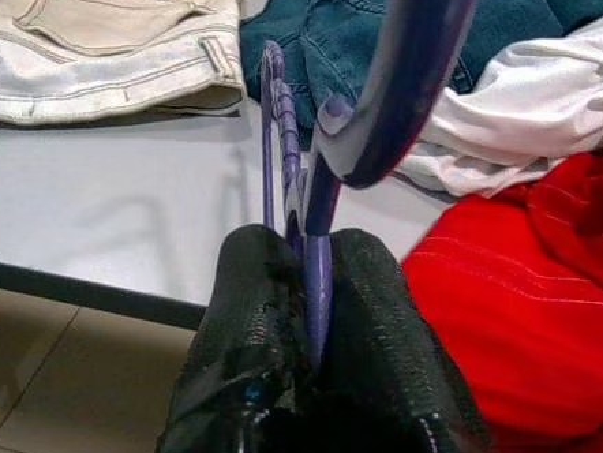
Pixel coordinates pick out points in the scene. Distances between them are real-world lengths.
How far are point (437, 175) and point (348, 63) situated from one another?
8.8 cm

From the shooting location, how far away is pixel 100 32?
0.447 metres

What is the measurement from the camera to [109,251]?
24.3cm

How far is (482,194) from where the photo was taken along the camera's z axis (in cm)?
31.6

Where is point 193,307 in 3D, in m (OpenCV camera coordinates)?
(-0.045, 0.033, 0.225)

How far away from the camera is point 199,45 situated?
0.372 m

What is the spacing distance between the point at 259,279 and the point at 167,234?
7.77 inches

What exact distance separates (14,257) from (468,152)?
0.240 meters

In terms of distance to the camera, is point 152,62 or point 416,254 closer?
point 416,254

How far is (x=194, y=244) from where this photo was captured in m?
0.256

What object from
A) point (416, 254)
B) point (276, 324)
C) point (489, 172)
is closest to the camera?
point (276, 324)

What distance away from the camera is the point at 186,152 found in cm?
32.3

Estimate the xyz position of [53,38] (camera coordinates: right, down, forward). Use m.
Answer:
(-0.188, -0.143, 0.401)

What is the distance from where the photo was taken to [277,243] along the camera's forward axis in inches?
3.19

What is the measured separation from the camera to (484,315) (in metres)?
0.223

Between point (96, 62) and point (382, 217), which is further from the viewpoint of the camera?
point (96, 62)

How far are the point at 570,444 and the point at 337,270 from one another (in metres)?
0.184

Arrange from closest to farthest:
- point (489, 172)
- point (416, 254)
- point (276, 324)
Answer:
point (276, 324) → point (416, 254) → point (489, 172)

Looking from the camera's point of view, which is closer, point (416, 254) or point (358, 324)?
point (358, 324)

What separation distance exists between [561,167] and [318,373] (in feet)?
0.920

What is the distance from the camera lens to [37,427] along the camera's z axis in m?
0.908

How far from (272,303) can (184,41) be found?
13.69 inches

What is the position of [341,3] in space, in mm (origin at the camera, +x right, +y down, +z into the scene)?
(28, -156, 380)
